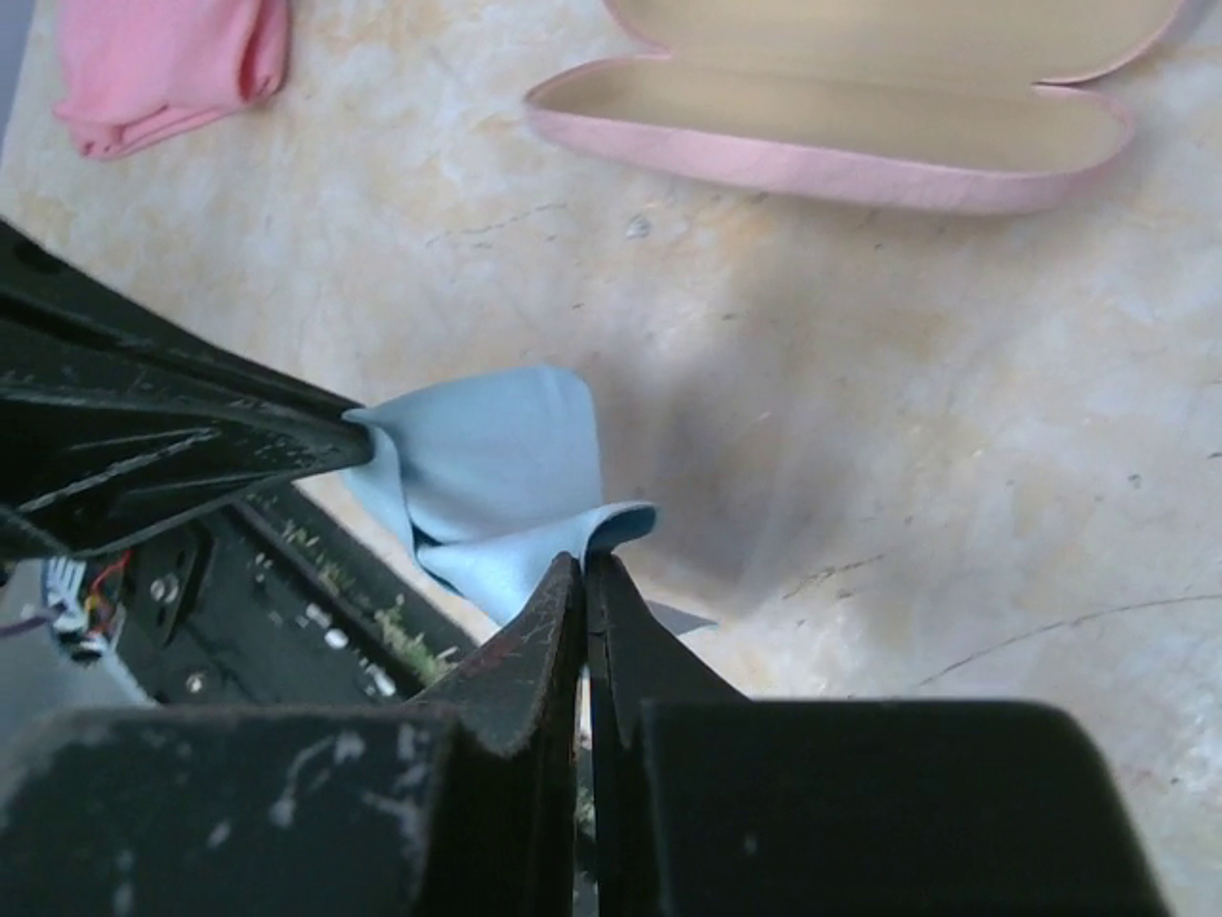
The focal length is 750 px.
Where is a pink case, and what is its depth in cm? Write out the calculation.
Pixel: (881, 104)
Edge pixels: (527, 106), (1123, 106)
Apparent size = 1123 - 527 = 596 px
Physical size ≈ 15.7 cm
Distance = focal length * physical size / apparent size = 750 * 15.7 / 596 = 19.8 cm
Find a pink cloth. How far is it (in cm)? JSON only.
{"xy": [155, 67], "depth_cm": 36.5}
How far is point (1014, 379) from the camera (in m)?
0.196
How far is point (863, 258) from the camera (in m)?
0.216
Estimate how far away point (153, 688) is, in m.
0.392
